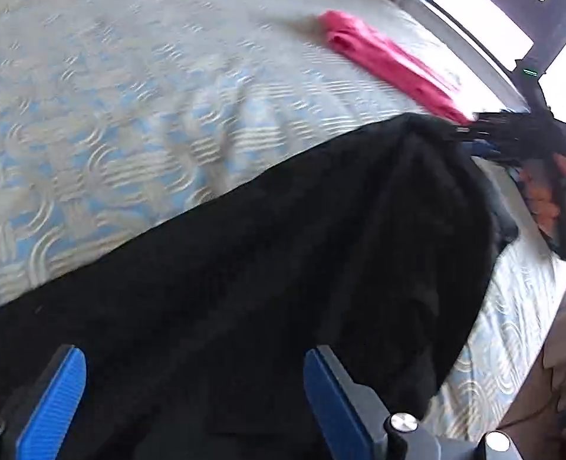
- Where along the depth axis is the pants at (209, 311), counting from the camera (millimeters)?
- 205 mm
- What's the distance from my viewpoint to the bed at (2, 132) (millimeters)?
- 226 mm
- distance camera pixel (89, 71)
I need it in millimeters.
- 300 mm
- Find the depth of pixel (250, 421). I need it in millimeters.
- 183 mm
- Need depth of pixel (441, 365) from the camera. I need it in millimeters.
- 250 mm
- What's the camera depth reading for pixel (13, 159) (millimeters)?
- 218 mm
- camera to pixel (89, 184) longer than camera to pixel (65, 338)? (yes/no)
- yes
